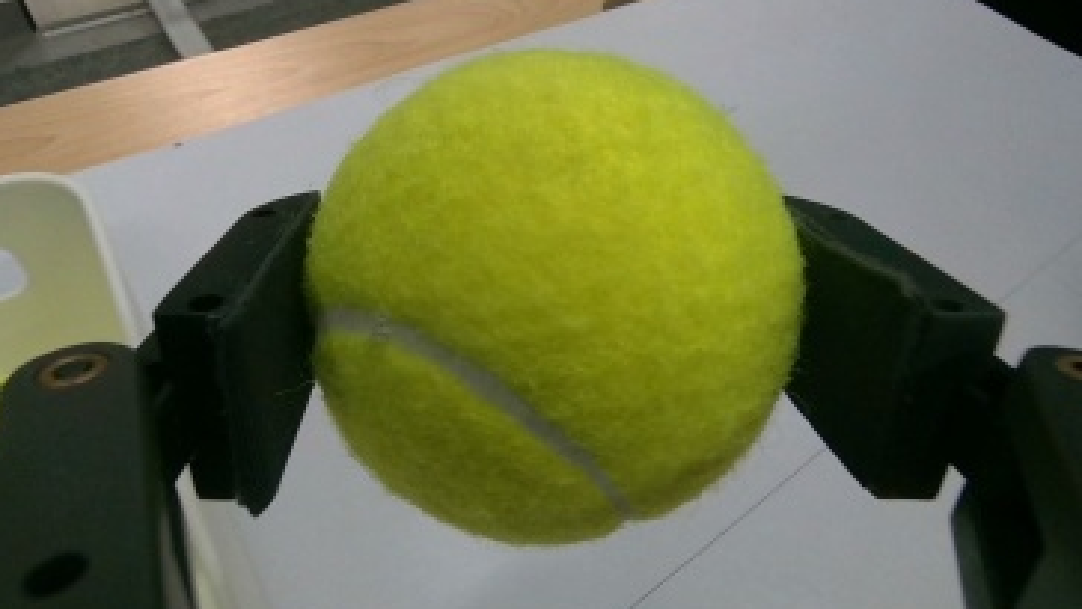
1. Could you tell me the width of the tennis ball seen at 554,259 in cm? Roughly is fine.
About 7 centimeters
